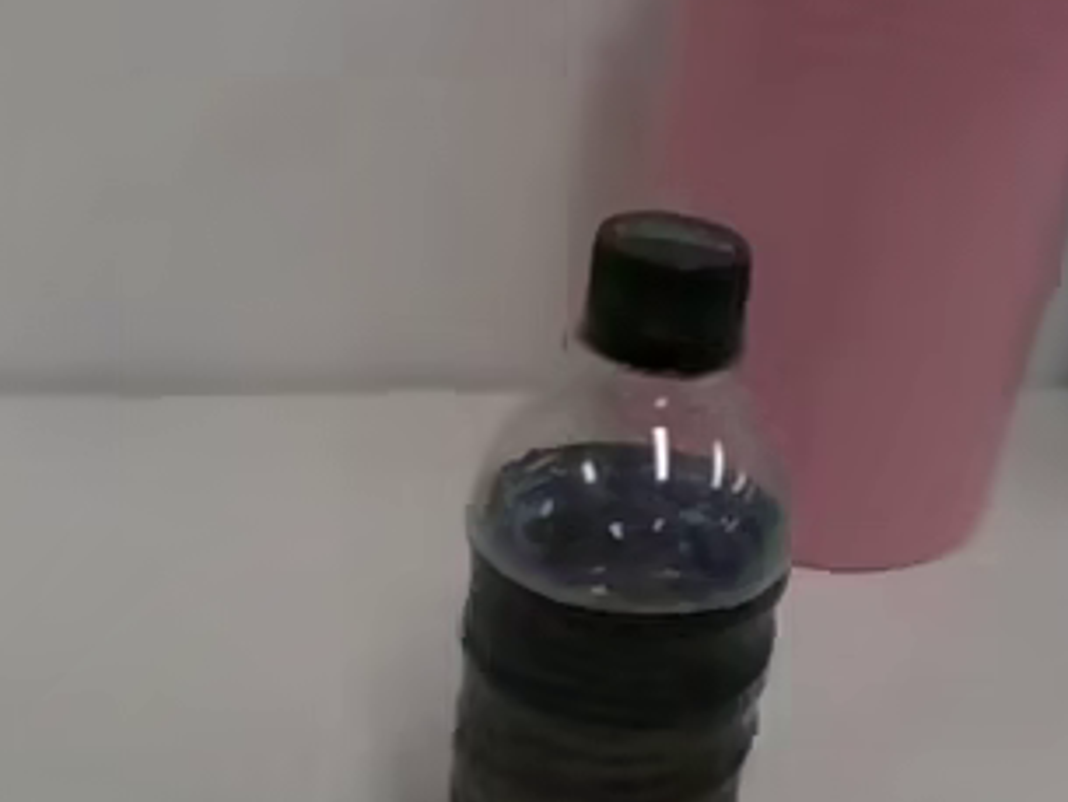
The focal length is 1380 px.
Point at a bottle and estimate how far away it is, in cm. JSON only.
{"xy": [628, 562], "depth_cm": 26.5}
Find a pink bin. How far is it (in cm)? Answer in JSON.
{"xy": [901, 131], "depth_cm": 42.6}
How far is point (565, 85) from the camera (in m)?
0.542
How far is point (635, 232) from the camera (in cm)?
26.0
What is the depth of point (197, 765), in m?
0.382
